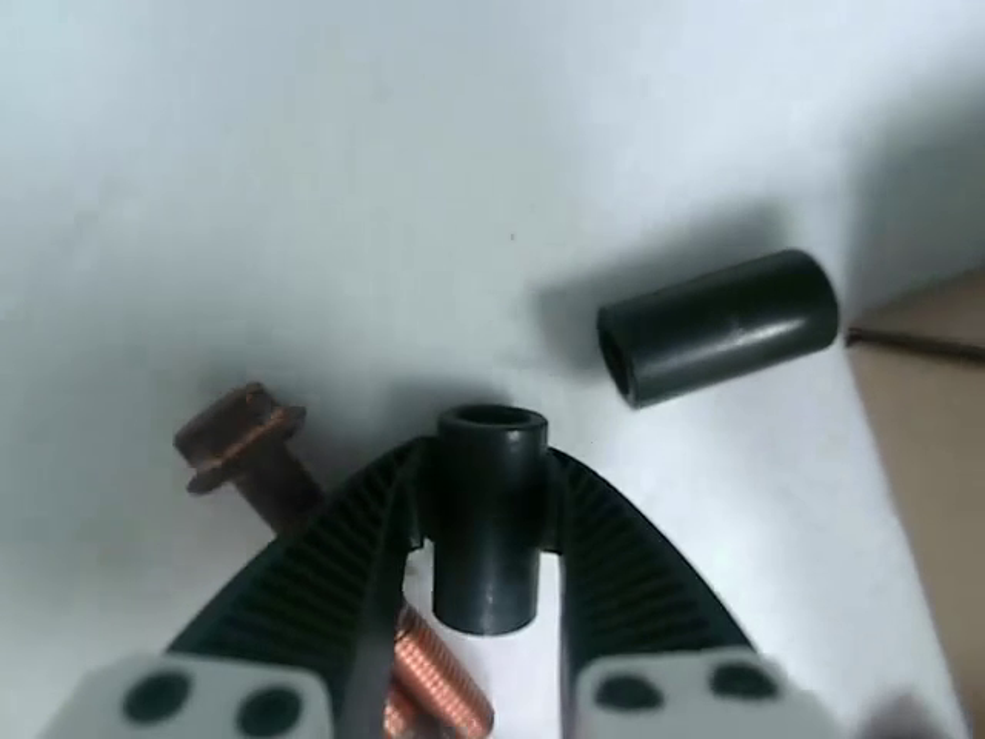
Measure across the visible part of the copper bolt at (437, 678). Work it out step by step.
Actual size: about 1.2 cm
Edges: (414, 697), (458, 661)
Apparent size = sqrt((458 - 414)^2 + (697 - 661)^2) = 57 px
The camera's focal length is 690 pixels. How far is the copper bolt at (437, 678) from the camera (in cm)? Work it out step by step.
Distance from the camera = focal length * actual size / apparent size = 690 * 1.2 / 57 = 14.5 cm
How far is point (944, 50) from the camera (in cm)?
13.9
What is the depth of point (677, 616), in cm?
9.0
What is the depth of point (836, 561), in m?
0.164
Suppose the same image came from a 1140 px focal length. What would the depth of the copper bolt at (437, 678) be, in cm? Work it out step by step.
Distance from the camera = focal length * actual size / apparent size = 1140 * 1.2 / 57 = 24.0 cm
